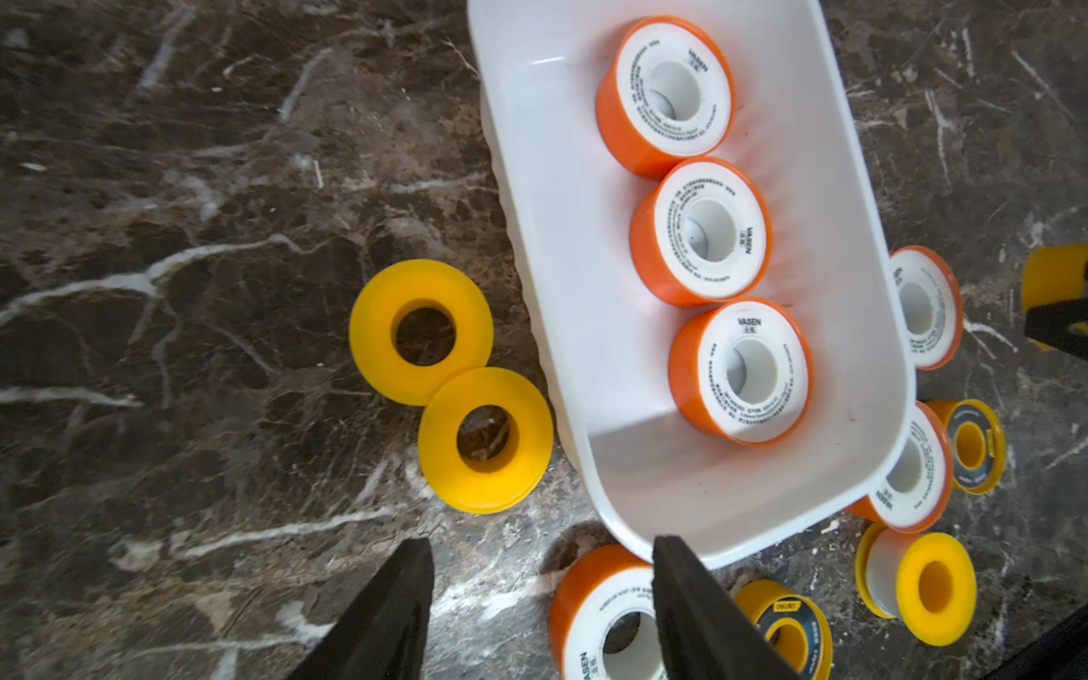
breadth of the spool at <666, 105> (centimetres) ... 7
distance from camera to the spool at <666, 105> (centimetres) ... 21
